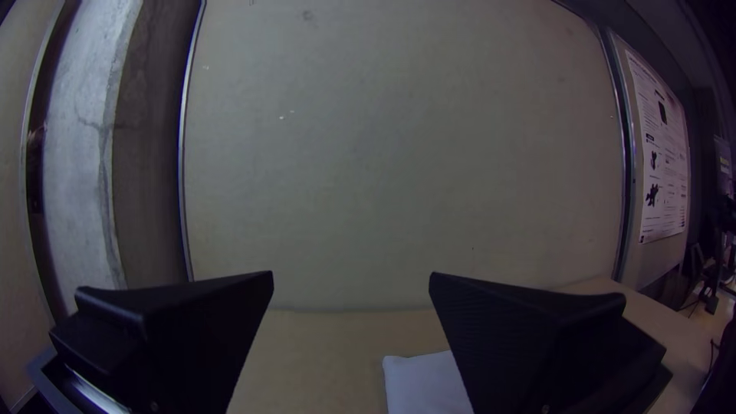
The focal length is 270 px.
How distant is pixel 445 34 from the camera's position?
555 mm

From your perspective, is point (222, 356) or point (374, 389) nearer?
point (222, 356)

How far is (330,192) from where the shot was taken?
1.956ft

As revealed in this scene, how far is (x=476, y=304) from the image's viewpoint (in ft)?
0.229

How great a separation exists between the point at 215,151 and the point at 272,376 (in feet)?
1.680

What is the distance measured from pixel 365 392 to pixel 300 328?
0.692ft

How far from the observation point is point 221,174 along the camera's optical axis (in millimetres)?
584

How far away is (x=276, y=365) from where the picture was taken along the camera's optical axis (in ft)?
1.229

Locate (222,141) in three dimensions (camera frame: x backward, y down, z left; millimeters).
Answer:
(-575, -166, 312)

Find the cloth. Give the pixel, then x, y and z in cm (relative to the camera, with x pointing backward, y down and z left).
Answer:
(422,383), at (-32.6, 26.2, -10.6)

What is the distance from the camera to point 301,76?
22.20 inches

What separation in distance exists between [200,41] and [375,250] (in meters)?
0.742

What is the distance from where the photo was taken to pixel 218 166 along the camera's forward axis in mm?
582

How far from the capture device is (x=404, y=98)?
576 millimetres

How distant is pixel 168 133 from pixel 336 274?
0.563m

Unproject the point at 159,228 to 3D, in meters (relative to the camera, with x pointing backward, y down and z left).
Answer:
(-0.529, 0.047, 0.472)

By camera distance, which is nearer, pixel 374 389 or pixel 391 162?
pixel 374 389

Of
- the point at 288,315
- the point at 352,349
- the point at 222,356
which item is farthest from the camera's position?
the point at 288,315
